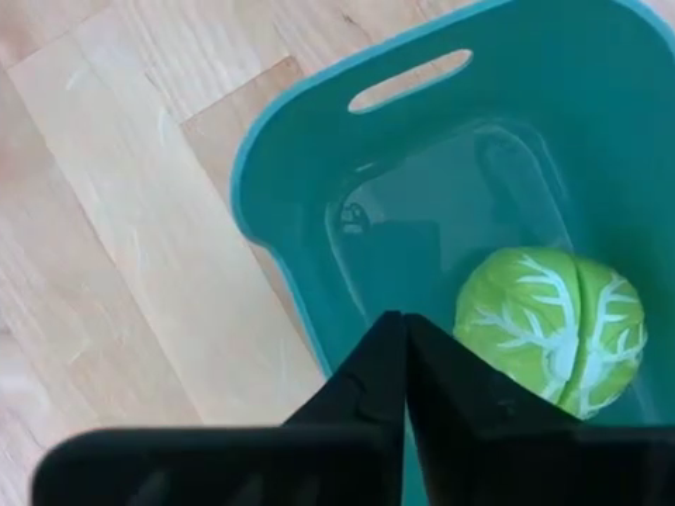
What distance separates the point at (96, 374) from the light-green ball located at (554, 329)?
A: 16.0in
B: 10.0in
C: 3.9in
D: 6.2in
D: 6.2in
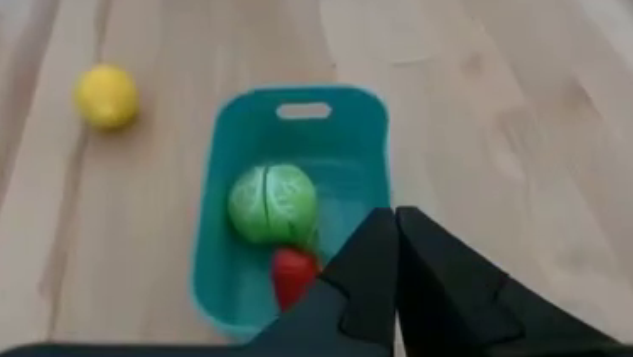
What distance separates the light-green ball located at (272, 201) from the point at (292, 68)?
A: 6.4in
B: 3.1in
A: 6.4in
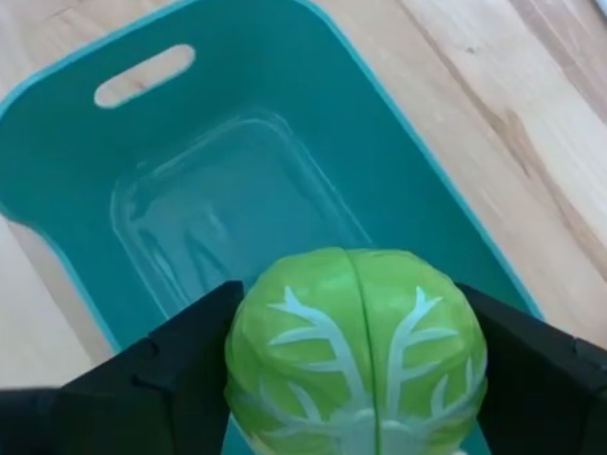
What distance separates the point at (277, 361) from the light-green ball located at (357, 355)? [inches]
0.5in
